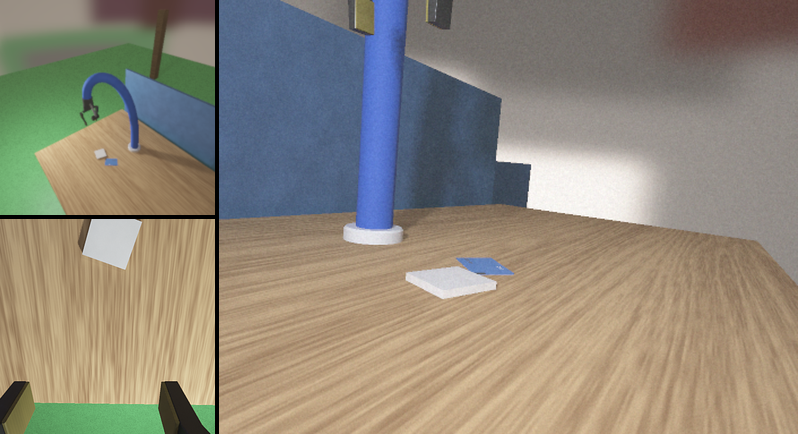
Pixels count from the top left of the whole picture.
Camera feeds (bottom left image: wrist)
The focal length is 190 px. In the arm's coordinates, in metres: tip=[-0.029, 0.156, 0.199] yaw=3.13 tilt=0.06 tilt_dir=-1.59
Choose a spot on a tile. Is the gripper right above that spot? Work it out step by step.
Tile: pixel (111, 240)
Spot straight below the gripper: (107, 302)
Offset right in the picture ≈ 0.009 m
Offset up in the picture ≈ 0.094 m
Picture right, in the arm's axes = (cos(yaw), sin(yaw)) = (cos(3.13), sin(3.13)) = (-1.000, 0.012)
Picture up, in the arm's axes = (-sin(yaw), cos(yaw)) = (-0.012, -1.000)
Move = offset right × picture right + offset up × picture up = 0.009 × (-1.000, 0.012) + 0.094 × (-0.012, -1.000) = (-0.010, -0.094) m
Goal = tip + move = (-0.029, 0.156) + (-0.010, -0.094) = (-0.039, 0.062) m
Distance to move = √((-0.010)² + (-0.094)²) = 0.095 m
Lined up (within 0.02 m)? 0.095 ≥ 0.02, so no
